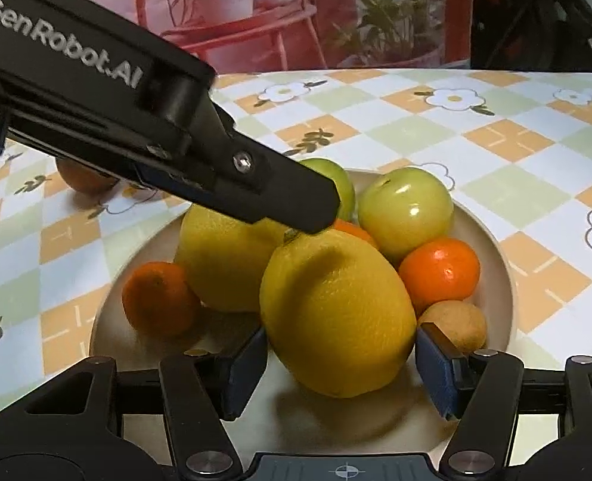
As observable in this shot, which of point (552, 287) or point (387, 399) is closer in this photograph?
point (387, 399)

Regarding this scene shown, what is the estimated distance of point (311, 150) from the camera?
1.140ft

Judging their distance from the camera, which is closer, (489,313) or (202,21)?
(489,313)

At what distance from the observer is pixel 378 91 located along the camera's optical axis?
42.1 cm

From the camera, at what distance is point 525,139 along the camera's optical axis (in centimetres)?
30.8

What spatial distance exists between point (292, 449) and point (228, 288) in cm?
7.4

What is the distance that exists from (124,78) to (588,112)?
0.398 m

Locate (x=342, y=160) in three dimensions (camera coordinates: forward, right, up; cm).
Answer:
(32.6, 3.4, 5.9)

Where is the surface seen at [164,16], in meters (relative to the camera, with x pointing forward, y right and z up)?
(0.859, -0.299, 0.483)

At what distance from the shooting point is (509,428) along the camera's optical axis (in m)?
0.063

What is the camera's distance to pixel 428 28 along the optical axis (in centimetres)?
111.2

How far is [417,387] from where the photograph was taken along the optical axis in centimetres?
16.7

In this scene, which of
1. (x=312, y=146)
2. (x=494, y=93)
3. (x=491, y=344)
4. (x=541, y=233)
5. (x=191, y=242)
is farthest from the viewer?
(x=494, y=93)

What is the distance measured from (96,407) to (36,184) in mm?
419

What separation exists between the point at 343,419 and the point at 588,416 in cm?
11.7

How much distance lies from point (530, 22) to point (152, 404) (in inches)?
52.51

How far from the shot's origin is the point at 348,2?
3.275 feet

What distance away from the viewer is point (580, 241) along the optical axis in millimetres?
216

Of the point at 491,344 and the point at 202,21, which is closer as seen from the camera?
the point at 491,344

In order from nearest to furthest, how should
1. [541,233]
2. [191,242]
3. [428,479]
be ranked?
[428,479]
[191,242]
[541,233]

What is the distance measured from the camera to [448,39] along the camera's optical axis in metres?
1.154

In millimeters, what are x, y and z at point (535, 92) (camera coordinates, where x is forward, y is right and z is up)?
(375, 233, 147)

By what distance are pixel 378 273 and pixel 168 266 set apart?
4.61 inches
